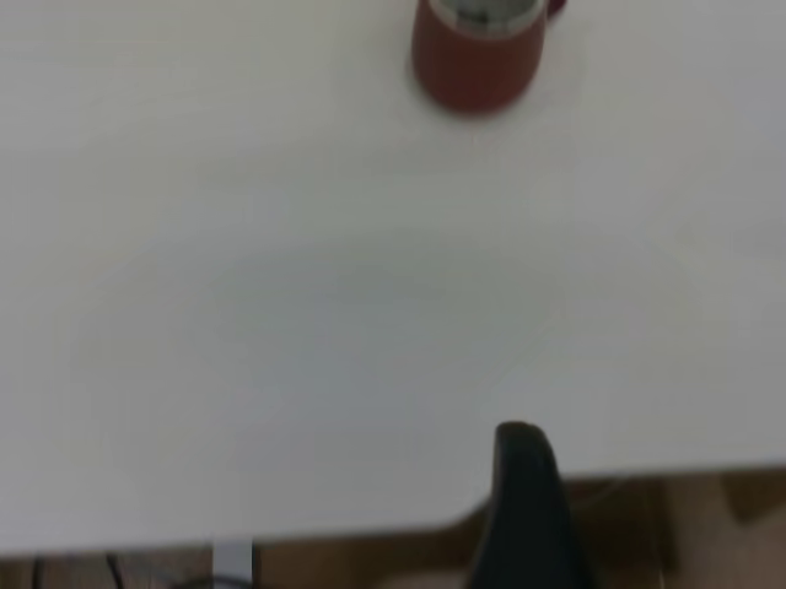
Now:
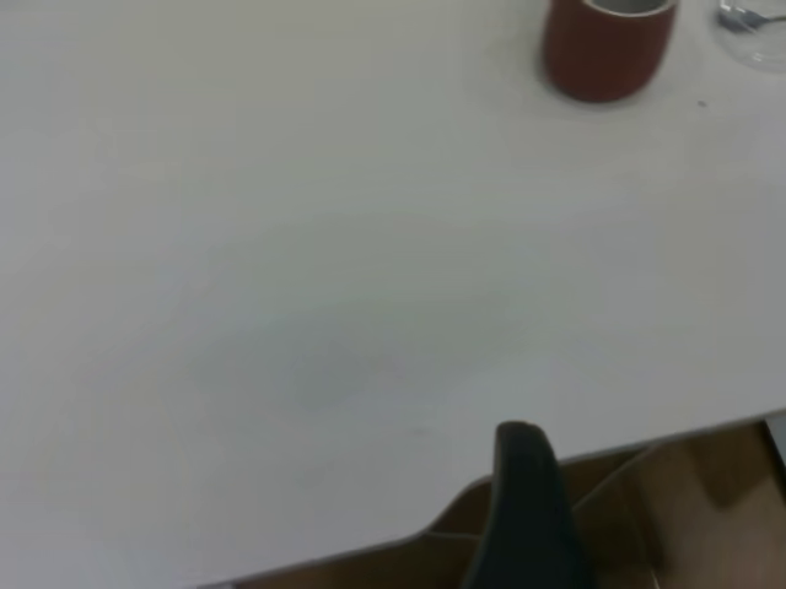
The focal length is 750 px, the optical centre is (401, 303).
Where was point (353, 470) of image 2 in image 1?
[396, 449]
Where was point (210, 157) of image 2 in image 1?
[300, 114]
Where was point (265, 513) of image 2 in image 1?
[307, 476]
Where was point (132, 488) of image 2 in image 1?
[185, 431]
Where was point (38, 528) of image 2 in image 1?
[93, 454]
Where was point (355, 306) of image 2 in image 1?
[421, 287]
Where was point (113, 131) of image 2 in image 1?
[209, 74]
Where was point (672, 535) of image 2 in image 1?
[687, 539]
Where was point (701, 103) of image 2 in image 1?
out of view
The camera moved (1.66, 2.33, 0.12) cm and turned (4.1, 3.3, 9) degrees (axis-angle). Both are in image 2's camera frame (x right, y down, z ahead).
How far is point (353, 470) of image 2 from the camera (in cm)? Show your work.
Same point in image 1: (396, 449)
Lens distortion: small
Without the rotation = (396, 449) rotated by (-4.1, -3.3, -9) degrees = (380, 508)
Disparity in y = 508 - 470 = 38 px
Pixels from centre = 508 - 303 = 205 px
Depth = (focal length · move down - pixels from centre · move ahead) / disparity = (750 · 2.33 - 205 · 0.12) / 38 = (1747.5 - 24.6) / 38 = 1722.9 / 38 = 45.3 cm
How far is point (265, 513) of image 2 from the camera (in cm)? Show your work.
Same point in image 1: (307, 476)
Lens distortion: small
Without the rotation = (307, 476) rotated by (-4.1, -3.3, -9) degrees = (294, 552)
Disparity in y = 552 - 513 = 39 px
Pixels from centre = 552 - 303 = 249 px
Depth = (focal length · move down - pixels from centre · move ahead) / disparity = (750 · 2.33 - 249 · 0.12) / 39 = (1747.5 - 29.88) / 39 = 1717.62 / 39 = 44.0 cm
